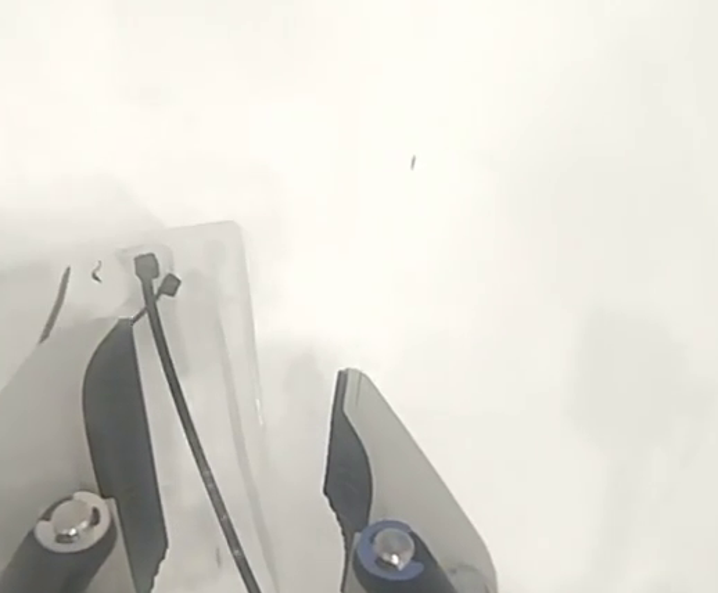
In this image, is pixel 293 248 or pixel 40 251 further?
pixel 293 248

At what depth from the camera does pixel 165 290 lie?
151mm

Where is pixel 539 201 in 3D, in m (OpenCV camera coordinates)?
(0.050, -0.026, 0.201)

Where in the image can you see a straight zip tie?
(201, 468)

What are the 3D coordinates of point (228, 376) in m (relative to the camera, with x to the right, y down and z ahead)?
(-0.032, 0.019, 0.159)

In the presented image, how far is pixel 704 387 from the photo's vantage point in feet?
0.795

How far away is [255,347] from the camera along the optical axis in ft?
0.533

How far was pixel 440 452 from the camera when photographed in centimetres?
19.1

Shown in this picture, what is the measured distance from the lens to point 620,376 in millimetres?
222

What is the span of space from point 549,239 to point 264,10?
0.101m

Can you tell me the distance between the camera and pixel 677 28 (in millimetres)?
222

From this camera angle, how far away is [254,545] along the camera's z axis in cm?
16.5

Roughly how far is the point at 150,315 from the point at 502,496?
120 mm

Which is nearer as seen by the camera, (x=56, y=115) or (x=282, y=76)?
(x=56, y=115)

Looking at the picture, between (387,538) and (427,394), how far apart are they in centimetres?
10.2

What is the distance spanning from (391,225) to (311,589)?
0.100 m

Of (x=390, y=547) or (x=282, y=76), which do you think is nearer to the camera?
(x=390, y=547)

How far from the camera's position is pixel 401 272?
18.1 cm
